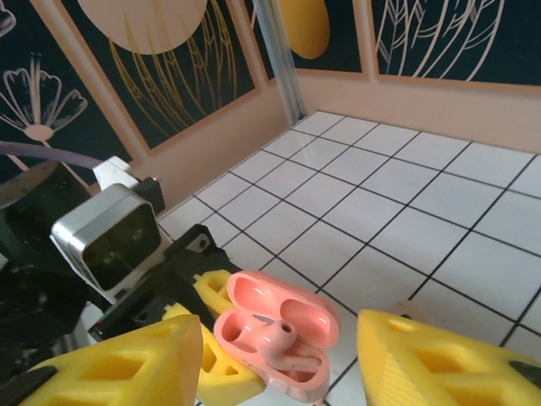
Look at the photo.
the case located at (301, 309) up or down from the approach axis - Down
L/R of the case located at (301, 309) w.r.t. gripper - Right
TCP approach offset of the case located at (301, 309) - 0.047 m
